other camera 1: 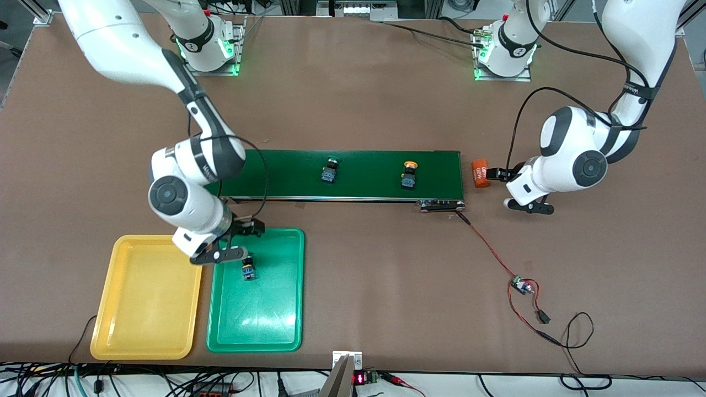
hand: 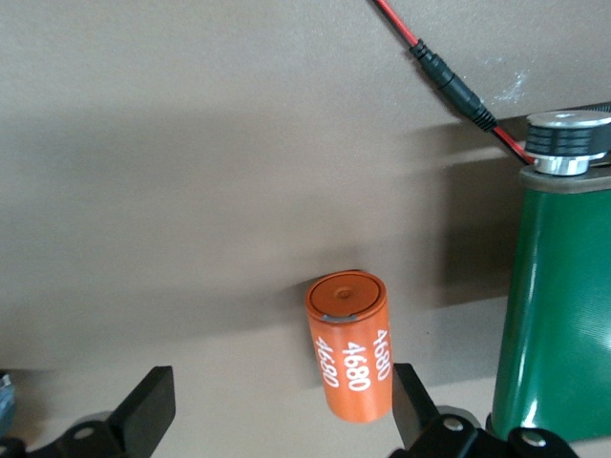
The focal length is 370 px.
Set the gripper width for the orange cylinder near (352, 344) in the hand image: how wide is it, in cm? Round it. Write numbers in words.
four centimetres

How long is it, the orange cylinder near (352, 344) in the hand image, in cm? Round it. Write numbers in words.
nine centimetres

